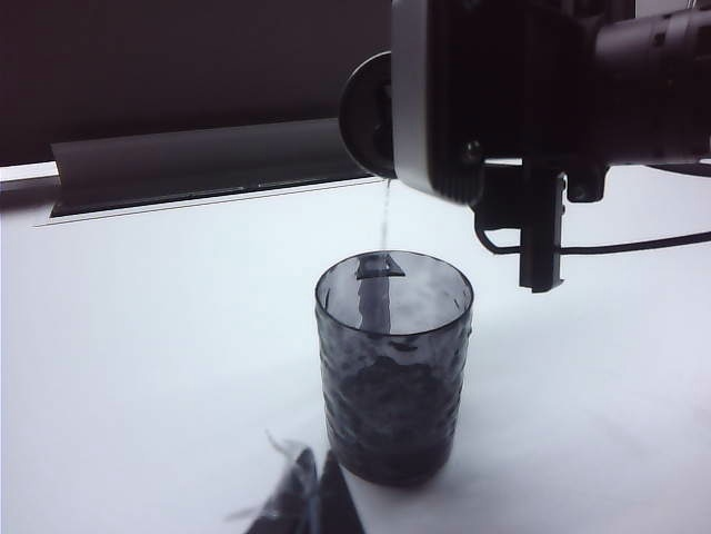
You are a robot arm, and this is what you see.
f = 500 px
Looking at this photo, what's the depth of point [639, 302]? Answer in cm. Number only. 40
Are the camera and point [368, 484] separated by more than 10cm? yes
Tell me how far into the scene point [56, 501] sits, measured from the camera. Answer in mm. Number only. 254
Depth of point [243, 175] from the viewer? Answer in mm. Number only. 637
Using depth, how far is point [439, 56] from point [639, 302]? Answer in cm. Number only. 33
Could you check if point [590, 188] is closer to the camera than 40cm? yes
